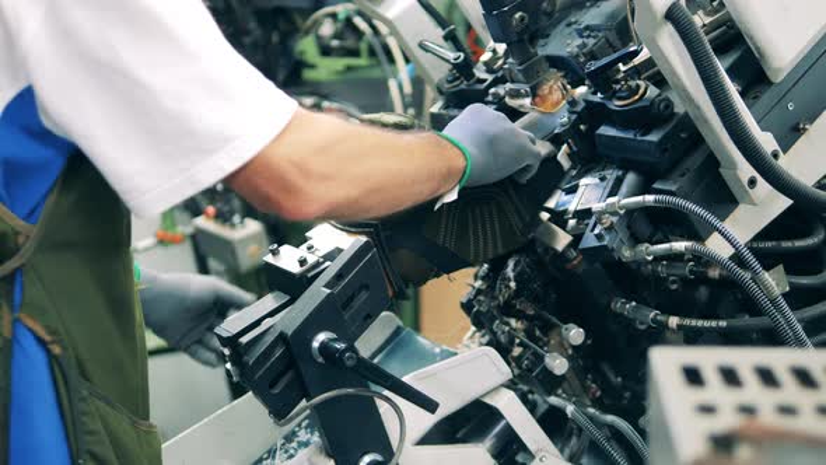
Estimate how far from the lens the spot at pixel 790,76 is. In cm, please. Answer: About 112.6 cm
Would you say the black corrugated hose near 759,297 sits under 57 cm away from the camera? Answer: Nope
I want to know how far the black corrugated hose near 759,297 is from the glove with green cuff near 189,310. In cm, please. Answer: About 75.9 cm
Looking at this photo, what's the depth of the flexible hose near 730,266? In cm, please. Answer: About 104.6 cm
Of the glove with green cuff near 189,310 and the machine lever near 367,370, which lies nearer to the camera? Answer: The machine lever
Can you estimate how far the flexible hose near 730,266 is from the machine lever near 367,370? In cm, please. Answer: About 33.0 cm
